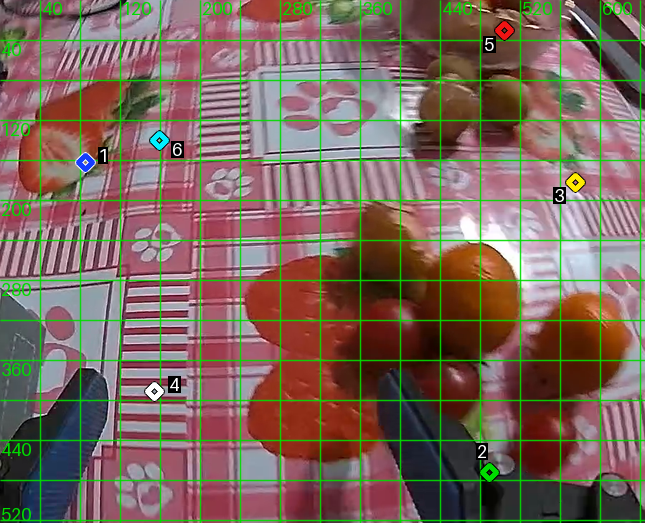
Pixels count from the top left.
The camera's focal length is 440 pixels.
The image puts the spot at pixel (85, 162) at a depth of eighteen centimetres.
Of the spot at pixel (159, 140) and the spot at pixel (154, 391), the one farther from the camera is the spot at pixel (159, 140).
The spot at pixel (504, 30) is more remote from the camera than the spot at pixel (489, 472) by twelve centimetres.
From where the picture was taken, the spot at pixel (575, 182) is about nineteen centimetres away.
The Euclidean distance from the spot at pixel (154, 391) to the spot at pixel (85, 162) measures twelve centimetres.
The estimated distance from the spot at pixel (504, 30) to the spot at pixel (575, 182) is nine centimetres.
